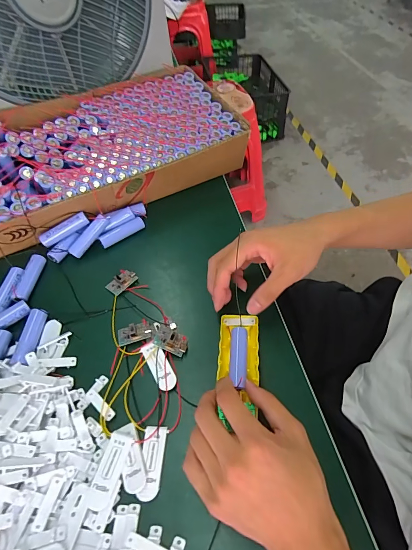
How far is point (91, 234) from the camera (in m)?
0.430
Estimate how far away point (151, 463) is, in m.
0.281
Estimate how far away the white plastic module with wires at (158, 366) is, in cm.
33.7
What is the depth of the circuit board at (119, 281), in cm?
40.9
